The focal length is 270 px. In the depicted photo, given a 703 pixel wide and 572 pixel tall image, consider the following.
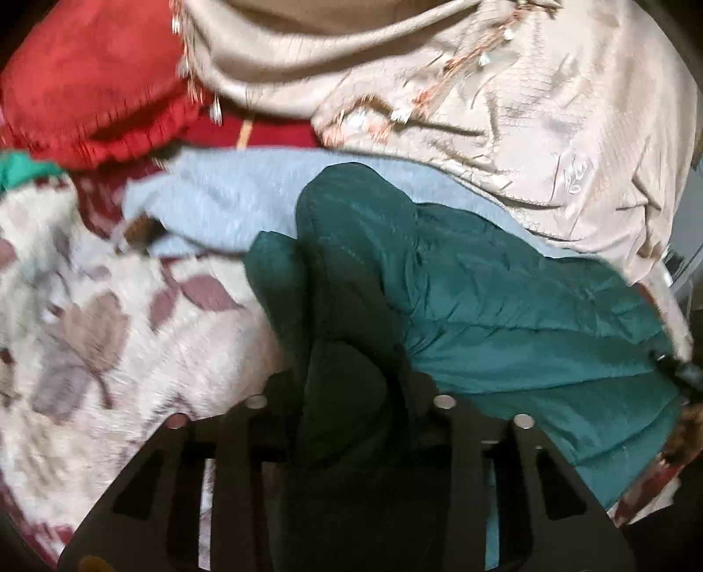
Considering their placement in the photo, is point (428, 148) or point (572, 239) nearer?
point (428, 148)

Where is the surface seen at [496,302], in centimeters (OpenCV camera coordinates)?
(8.7, 0.8, 14.2)

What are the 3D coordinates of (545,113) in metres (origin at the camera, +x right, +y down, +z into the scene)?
(0.337, -0.301, 0.298)

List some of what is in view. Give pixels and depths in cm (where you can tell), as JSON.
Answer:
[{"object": "cream floral blanket", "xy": [88, 330]}, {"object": "dark green quilted puffer jacket", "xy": [505, 308], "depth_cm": 14.2}, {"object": "beige embroidered cover", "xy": [527, 110], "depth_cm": 30.0}, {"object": "red frilled cushion", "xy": [88, 88]}, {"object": "light blue knitted garment", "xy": [229, 198], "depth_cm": 17.6}]

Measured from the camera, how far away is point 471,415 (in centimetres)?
7.0

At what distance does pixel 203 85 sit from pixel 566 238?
0.611 m

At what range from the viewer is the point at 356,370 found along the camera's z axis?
9.9cm

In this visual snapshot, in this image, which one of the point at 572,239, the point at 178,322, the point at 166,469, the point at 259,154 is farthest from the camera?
the point at 572,239

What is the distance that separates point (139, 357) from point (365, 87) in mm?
361

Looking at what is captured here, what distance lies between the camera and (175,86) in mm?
214

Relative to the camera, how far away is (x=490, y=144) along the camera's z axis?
12.41 inches

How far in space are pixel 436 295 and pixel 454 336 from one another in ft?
0.081

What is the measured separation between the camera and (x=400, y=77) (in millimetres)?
271

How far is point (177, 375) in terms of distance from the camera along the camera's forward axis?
13.7 centimetres

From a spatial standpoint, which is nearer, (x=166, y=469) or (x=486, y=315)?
(x=166, y=469)

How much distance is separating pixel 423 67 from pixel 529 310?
13.50 inches

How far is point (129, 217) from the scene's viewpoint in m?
0.209

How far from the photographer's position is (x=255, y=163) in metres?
0.223
